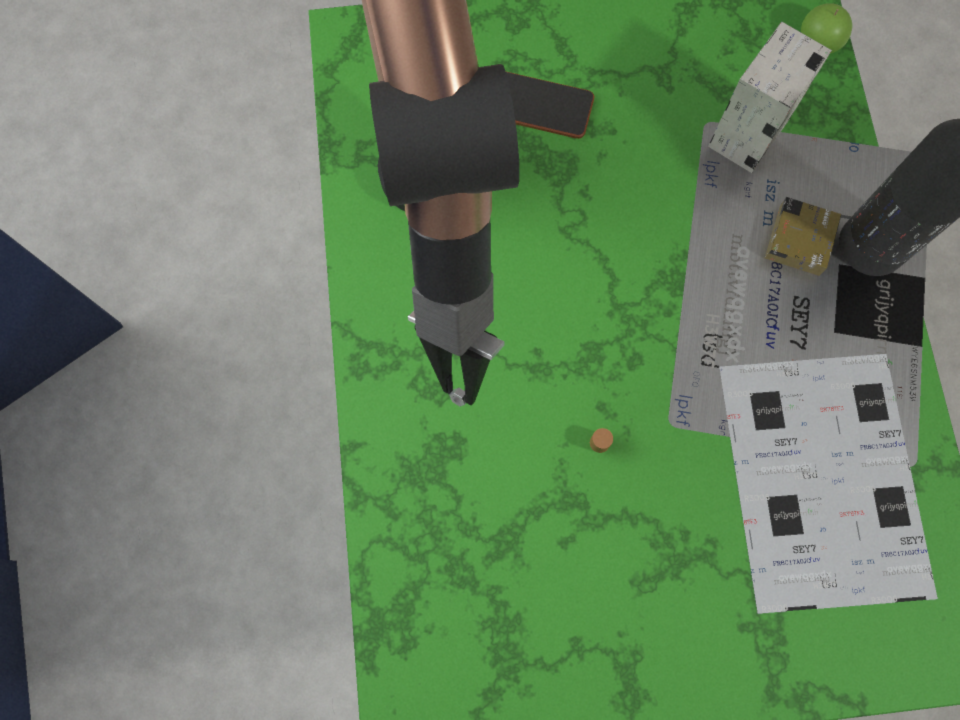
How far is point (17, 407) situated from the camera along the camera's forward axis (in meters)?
1.97

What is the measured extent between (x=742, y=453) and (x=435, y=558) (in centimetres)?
39.1

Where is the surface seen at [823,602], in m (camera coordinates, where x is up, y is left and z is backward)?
(-0.281, -0.398, -1.031)

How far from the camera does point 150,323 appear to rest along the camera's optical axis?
201.9 cm

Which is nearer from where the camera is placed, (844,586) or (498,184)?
(498,184)

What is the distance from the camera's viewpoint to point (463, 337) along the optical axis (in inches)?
29.91

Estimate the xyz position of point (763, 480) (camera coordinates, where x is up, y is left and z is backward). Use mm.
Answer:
(-145, -341, -1070)

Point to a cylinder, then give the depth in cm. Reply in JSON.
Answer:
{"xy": [601, 440], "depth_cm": 105.5}

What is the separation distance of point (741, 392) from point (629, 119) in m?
0.40

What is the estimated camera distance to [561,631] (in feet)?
3.37

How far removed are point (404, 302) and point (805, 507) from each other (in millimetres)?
550

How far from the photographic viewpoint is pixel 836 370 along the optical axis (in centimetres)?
110.6

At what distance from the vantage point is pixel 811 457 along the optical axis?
107.7 centimetres

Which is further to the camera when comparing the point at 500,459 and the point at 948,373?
the point at 948,373

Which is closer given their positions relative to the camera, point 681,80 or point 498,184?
point 498,184

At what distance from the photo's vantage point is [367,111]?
47.67 inches

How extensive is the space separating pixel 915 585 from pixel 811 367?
280 millimetres

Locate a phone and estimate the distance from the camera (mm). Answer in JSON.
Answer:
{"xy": [550, 105], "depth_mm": 1202}

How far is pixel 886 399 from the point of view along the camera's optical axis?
3.595 feet
